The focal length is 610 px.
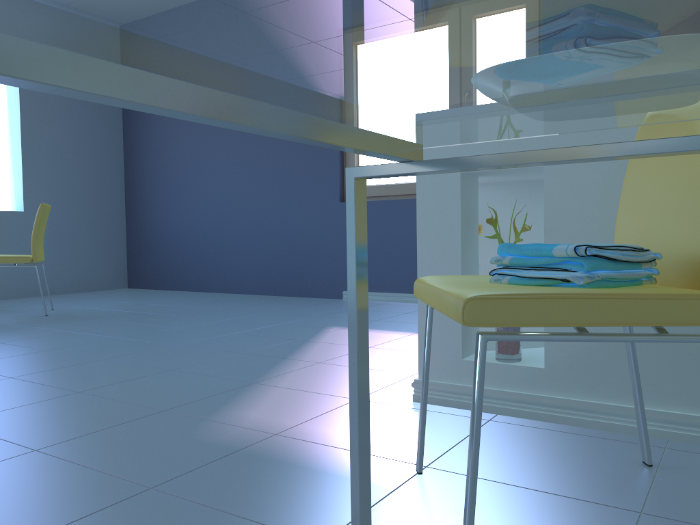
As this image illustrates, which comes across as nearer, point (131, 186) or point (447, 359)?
point (447, 359)

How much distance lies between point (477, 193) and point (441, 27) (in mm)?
1371

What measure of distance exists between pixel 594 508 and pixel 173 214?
4.93 m

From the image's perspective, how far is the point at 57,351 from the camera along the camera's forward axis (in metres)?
2.53

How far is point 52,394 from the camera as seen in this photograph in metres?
1.82

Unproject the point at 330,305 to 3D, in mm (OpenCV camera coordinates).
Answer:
(-131, 291, 4062)

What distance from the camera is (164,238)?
5516mm

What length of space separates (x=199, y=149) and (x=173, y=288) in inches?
49.9

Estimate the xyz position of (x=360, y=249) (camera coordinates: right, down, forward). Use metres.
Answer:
(0.01, -0.02, 0.84)

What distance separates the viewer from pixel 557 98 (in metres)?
0.54

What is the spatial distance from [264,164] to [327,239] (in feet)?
2.80

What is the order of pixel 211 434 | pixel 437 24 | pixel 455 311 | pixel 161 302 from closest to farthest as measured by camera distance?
pixel 437 24
pixel 455 311
pixel 211 434
pixel 161 302

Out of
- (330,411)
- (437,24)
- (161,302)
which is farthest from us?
(161,302)

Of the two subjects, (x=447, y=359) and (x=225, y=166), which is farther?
(x=225, y=166)

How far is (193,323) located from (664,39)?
3.15 metres

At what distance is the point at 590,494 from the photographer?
106 centimetres

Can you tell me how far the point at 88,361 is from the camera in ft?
7.56

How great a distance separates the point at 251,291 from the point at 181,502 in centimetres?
394

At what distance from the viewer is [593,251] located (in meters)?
0.88

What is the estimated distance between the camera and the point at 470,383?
1.59 m

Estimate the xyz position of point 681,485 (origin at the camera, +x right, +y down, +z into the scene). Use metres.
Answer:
(0.60, 0.40, 1.10)

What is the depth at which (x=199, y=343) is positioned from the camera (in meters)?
2.67

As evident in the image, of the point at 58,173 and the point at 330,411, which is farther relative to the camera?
the point at 58,173
